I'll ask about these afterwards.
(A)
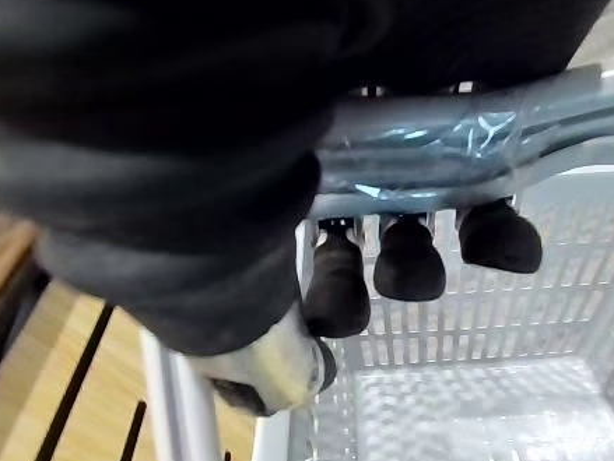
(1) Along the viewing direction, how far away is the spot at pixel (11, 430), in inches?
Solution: 14.1 inches
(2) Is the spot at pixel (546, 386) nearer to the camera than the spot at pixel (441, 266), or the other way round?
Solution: the spot at pixel (441, 266)
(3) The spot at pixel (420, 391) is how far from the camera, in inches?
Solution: 13.0 inches
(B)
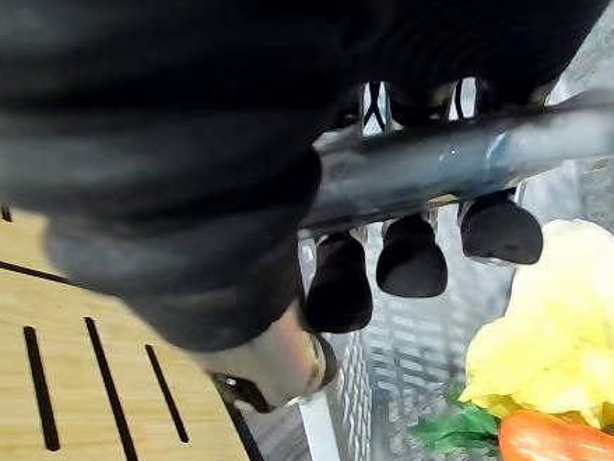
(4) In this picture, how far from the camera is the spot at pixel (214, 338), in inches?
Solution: 2.7 inches
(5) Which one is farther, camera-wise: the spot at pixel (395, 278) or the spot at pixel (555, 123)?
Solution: the spot at pixel (395, 278)
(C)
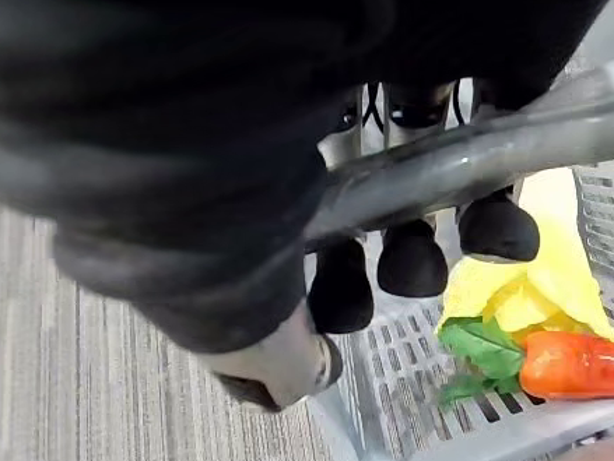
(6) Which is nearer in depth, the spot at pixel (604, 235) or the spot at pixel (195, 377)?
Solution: the spot at pixel (604, 235)
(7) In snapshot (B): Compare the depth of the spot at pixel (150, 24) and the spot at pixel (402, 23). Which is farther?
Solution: the spot at pixel (402, 23)
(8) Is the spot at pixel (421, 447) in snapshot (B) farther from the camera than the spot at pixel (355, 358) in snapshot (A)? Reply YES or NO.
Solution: NO
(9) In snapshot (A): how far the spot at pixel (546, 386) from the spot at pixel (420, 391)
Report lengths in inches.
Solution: 4.0 inches
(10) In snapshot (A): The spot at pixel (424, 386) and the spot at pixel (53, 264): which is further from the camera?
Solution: the spot at pixel (424, 386)
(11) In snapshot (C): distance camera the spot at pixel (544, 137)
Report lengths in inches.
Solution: 3.6 inches
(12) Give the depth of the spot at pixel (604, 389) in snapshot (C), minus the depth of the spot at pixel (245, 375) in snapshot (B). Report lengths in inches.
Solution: 5.8 inches
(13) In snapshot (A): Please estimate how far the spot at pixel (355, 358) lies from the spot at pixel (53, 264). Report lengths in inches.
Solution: 12.1 inches
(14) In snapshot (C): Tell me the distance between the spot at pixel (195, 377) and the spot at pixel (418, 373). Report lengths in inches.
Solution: 10.3 inches
